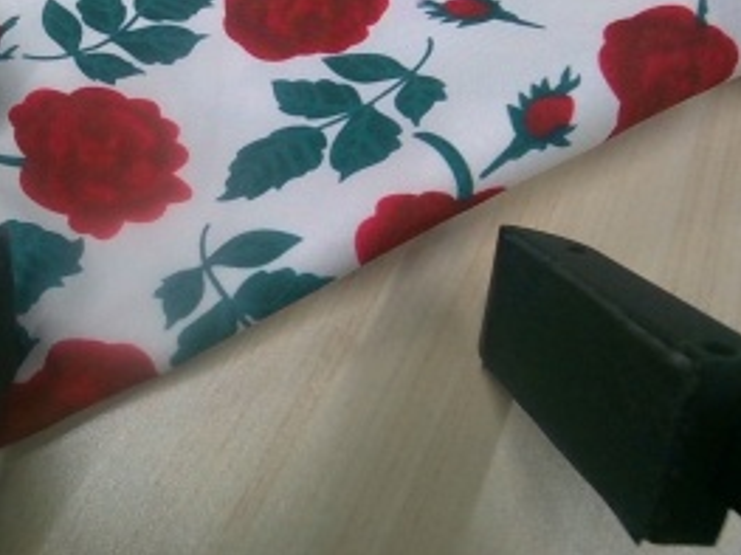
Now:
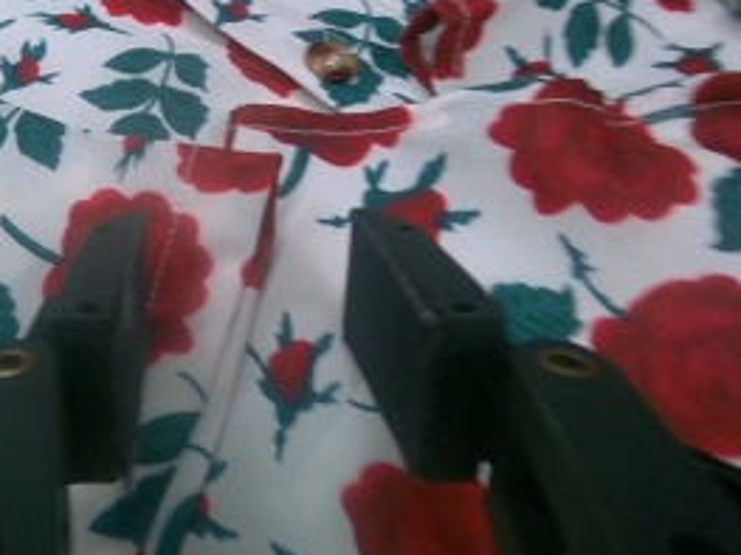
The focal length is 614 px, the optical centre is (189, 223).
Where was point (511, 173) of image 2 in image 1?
out of view
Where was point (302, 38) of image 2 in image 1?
out of view
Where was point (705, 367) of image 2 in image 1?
[305, 3]
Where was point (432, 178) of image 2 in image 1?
out of view
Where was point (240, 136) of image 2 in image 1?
out of view
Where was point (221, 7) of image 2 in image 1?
out of view
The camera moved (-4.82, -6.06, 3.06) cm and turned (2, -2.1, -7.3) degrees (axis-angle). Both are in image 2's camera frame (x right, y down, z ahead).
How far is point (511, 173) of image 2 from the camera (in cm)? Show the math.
In image 1: out of view, so can't triangulate
Depth ≈ 11.0 cm
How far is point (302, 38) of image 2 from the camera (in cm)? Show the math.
In image 1: out of view, so can't triangulate
Depth ≈ 14.1 cm
